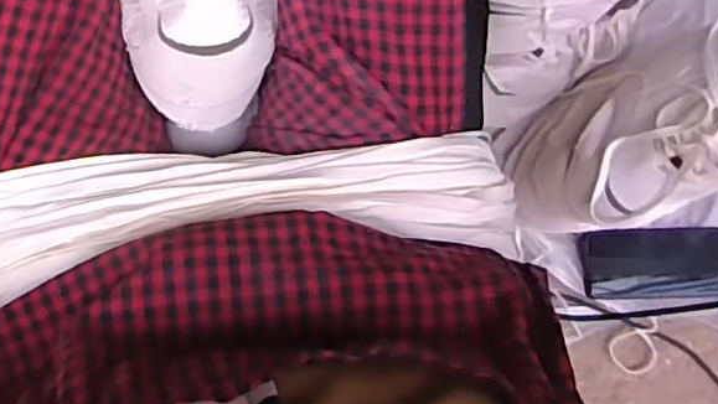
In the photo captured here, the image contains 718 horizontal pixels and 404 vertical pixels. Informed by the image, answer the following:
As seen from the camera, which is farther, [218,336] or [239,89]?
[239,89]

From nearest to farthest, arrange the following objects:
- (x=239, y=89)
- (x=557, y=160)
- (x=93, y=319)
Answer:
(x=93, y=319)
(x=239, y=89)
(x=557, y=160)

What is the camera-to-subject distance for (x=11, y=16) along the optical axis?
1.191ft

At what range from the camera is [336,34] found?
1.339 feet

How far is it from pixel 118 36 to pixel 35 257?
0.456ft

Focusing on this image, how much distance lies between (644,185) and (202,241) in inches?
20.03

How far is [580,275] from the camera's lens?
0.846 metres

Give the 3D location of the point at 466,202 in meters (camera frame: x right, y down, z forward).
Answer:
(0.055, 0.001, 0.409)

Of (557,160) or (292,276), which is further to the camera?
(557,160)

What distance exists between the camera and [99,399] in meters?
0.260

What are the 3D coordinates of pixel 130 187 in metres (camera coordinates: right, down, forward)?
(-0.126, -0.008, 0.380)

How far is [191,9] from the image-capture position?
38.1 centimetres

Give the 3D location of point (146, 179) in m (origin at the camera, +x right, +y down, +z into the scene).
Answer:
(-0.117, -0.013, 0.384)

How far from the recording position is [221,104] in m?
0.414

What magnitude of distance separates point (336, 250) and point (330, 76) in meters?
0.115

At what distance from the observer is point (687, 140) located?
0.697 meters

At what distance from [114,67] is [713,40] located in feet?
1.721

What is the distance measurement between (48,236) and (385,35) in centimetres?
21.3

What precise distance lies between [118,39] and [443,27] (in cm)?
18.4

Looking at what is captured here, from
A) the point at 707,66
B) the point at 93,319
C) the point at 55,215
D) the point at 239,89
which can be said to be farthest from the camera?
the point at 707,66

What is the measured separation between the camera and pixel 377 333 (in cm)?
33.7

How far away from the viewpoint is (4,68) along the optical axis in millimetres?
367

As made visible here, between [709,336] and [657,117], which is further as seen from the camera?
[709,336]
